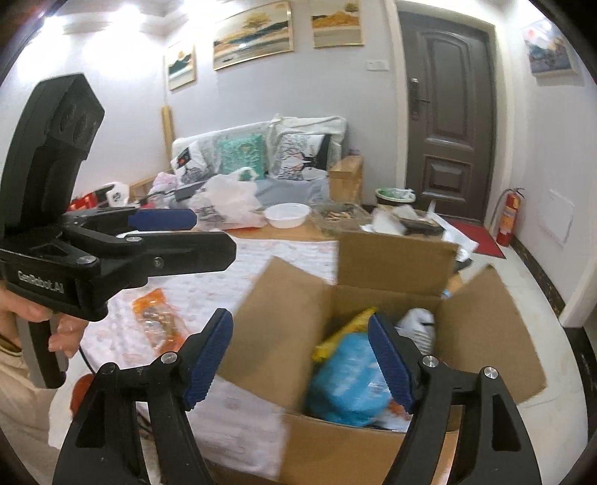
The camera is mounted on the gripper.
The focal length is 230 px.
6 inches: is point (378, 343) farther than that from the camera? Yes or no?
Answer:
no
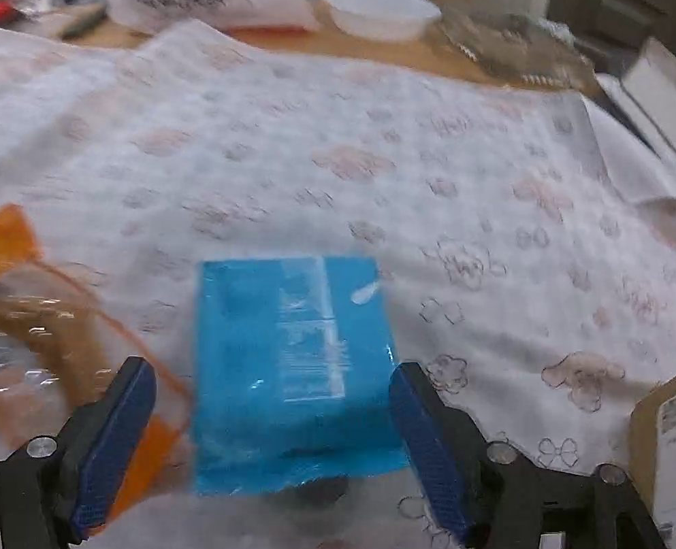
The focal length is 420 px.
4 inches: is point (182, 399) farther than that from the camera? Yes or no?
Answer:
yes
